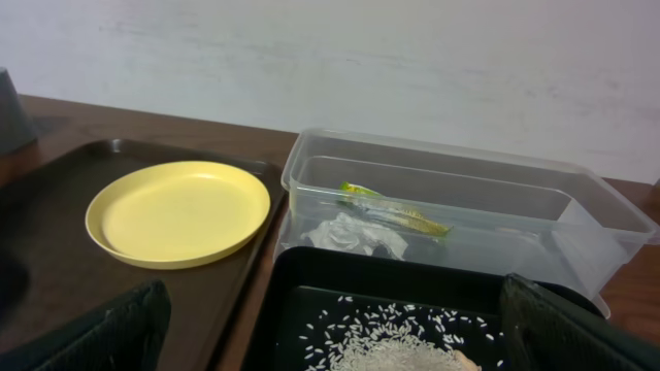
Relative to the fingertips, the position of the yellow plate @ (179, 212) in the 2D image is higher.
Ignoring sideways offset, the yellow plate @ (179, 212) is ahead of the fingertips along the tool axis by 257mm.
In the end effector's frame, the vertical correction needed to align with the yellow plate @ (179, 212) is 115mm down.
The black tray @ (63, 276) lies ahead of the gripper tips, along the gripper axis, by 158mm.
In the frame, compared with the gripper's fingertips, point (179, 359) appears lower.
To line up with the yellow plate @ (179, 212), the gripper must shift left.
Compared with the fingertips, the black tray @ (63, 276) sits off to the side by 233mm left.
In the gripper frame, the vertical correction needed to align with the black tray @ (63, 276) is 124mm down.
